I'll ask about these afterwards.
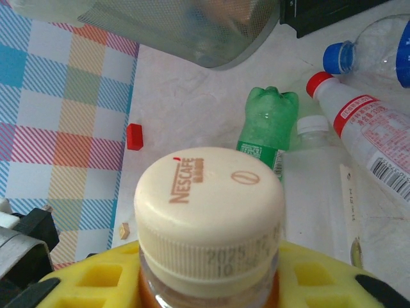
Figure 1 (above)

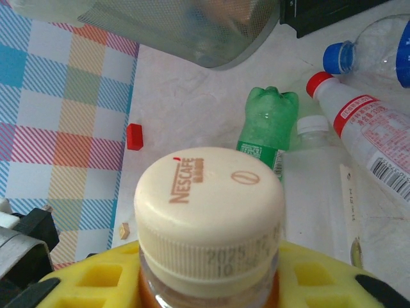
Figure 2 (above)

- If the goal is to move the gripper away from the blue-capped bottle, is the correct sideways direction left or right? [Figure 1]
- Left
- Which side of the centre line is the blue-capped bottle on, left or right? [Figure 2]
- Right
